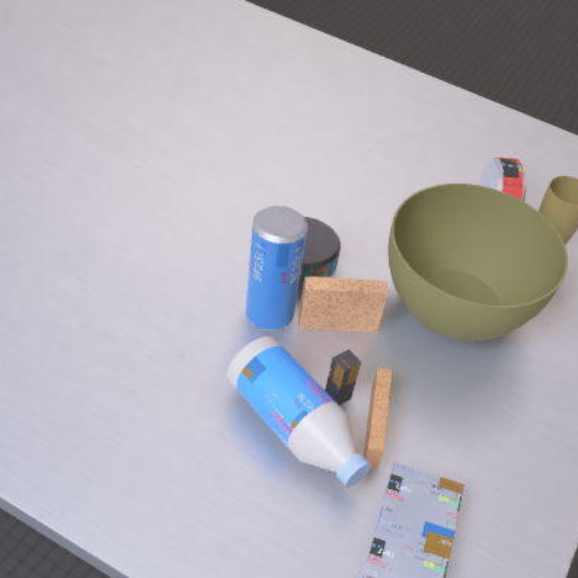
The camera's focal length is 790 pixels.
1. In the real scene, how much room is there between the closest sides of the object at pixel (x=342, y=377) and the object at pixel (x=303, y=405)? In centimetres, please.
1.7 centimeters
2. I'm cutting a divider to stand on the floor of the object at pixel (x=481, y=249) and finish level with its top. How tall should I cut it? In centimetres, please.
9.5 centimeters
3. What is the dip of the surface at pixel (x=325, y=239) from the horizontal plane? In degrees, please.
0 degrees
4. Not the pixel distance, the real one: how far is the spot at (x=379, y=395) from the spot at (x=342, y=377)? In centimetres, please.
4.1 centimeters
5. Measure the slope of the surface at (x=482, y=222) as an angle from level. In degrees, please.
73 degrees
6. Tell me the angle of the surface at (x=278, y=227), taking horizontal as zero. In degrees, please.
0 degrees
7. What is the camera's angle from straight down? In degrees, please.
44 degrees
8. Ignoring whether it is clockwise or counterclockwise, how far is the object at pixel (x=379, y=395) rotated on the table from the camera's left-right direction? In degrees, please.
81 degrees
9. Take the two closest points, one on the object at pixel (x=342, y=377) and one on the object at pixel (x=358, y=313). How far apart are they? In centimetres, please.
7.6 centimeters
